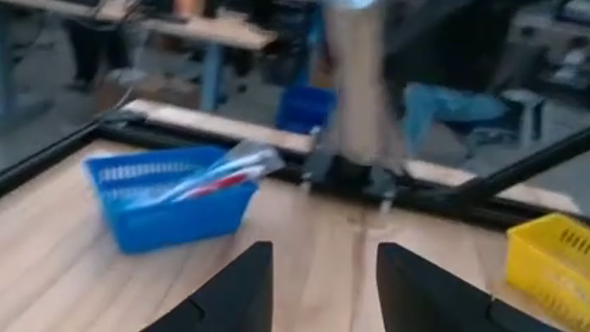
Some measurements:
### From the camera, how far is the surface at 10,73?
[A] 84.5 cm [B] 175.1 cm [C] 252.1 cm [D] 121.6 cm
[C] 252.1 cm

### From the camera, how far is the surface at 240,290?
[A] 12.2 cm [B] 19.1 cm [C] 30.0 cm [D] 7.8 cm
[D] 7.8 cm

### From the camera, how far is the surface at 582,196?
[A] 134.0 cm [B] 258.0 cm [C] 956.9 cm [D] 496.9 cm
[B] 258.0 cm

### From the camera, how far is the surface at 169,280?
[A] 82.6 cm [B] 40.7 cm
[B] 40.7 cm

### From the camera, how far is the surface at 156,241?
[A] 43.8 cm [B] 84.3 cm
[A] 43.8 cm

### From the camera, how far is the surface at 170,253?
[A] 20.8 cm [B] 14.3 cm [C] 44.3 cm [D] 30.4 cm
[C] 44.3 cm

